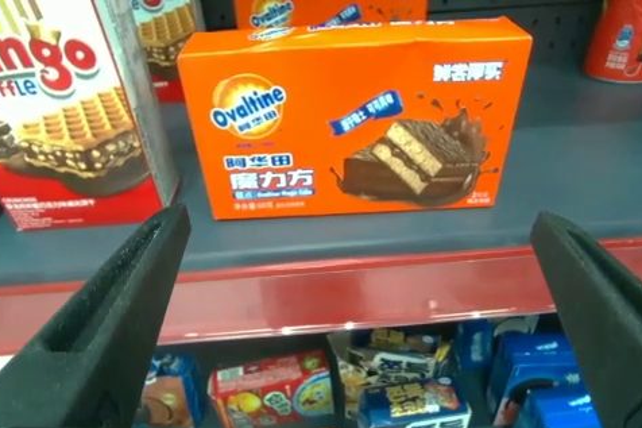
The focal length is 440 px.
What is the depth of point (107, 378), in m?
0.08
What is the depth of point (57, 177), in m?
0.24
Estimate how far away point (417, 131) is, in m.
0.24
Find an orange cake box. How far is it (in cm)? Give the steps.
Pixel: (354, 115)
Edge pixels: (192, 126), (515, 110)
Size in the image = √((515 - 192)² + (126 - 110)²) = 323 px
True size ≈ 17.4 cm
Distance = focal length × true size / size in the image = 440 × 17.4 / 323 = 23.7 cm
